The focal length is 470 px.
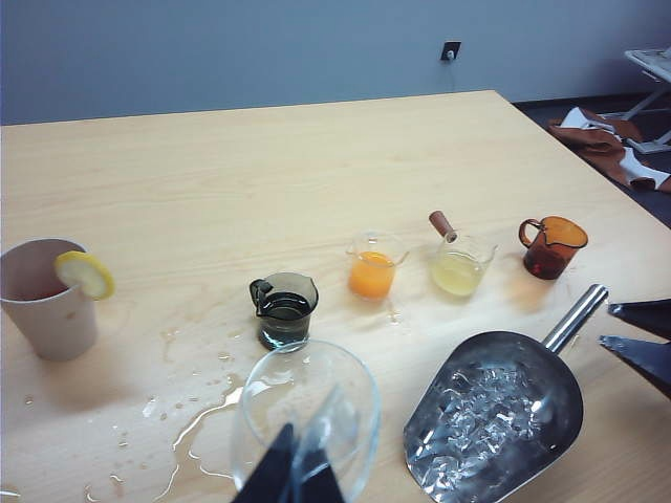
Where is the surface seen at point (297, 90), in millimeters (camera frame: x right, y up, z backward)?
(-201, 690, -2025)

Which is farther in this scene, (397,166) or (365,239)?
(397,166)

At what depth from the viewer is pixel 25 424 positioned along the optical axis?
1.277 feet

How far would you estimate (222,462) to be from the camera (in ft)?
1.287

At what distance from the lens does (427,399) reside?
1.430ft

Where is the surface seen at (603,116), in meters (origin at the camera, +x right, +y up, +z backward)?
(1.460, 0.768, -2.700)

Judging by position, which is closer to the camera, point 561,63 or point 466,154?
point 466,154

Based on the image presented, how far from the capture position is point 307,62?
196.0 centimetres

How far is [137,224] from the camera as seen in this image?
57.3 centimetres

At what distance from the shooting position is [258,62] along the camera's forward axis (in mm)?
1844

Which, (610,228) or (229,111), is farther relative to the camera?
(229,111)

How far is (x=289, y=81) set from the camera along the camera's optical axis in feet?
6.474

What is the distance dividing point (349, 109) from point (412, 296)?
17.52 inches

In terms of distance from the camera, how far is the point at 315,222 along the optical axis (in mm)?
625

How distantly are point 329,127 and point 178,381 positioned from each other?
51.4 centimetres

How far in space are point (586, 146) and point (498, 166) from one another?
1984mm

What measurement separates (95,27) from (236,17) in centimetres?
46.0

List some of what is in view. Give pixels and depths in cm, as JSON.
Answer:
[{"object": "lemon slice", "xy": [89, 275], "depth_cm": 37.9}]
